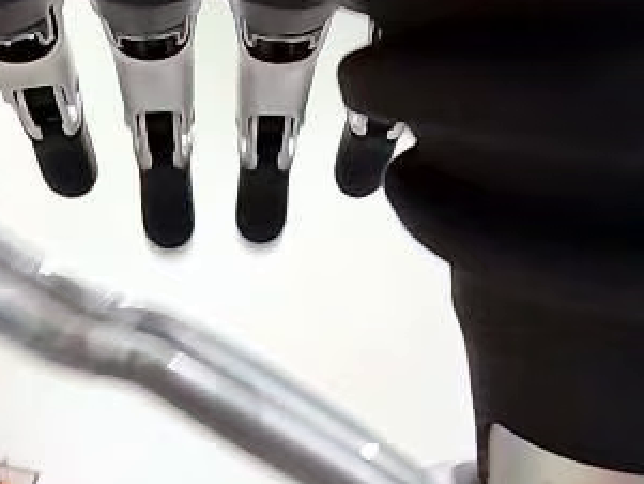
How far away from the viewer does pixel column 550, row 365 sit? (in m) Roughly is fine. 0.10 m
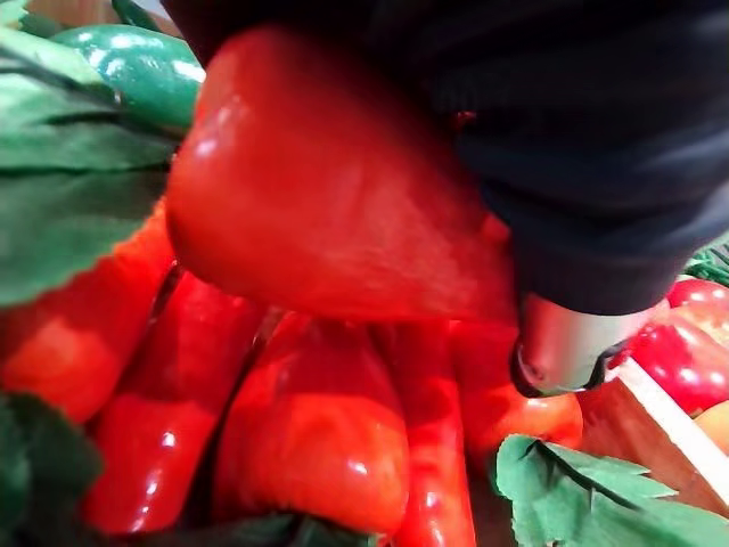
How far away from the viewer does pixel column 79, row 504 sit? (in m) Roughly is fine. 0.06 m
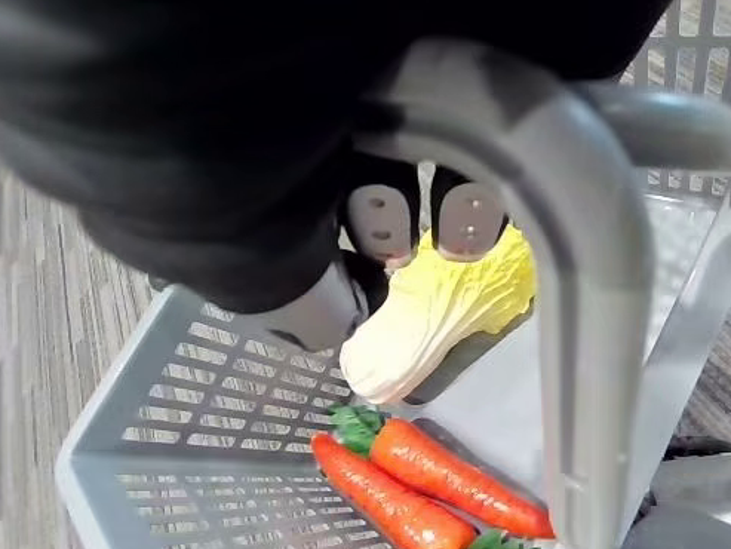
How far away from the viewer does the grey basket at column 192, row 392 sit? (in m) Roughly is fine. 0.33 m
